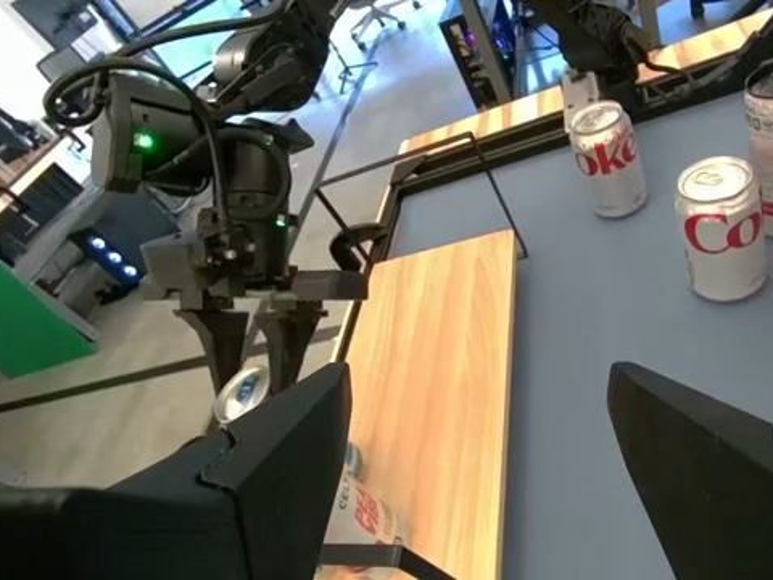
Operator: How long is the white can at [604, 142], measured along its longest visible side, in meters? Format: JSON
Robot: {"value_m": 0.128}
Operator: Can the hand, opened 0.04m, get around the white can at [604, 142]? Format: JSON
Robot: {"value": false}
